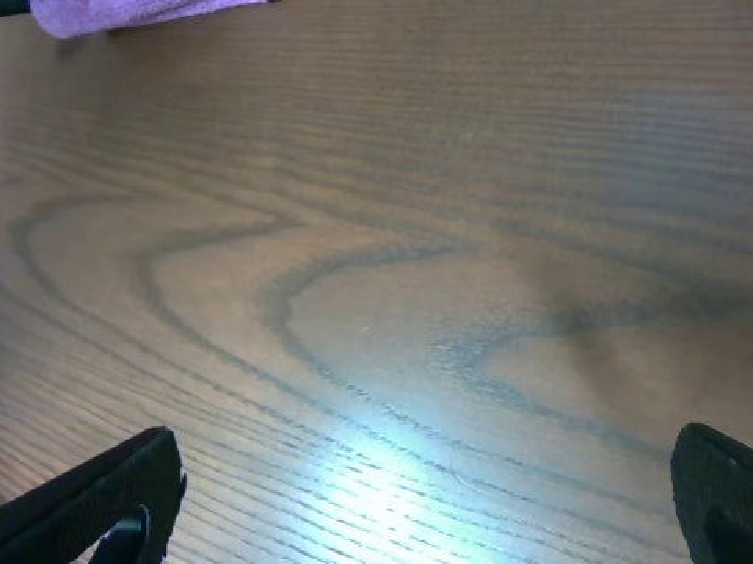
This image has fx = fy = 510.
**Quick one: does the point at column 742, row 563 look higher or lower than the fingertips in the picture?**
The point at column 742, row 563 is lower in the picture.

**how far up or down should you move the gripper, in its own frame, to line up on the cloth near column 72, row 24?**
The gripper should go 8.5 centimetres up.

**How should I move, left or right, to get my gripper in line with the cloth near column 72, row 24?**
From what I can see, left.

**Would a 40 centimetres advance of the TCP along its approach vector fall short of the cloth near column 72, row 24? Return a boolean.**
False

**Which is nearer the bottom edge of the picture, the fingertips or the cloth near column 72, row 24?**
The fingertips are closer to the bottom edge than the cloth near column 72, row 24.

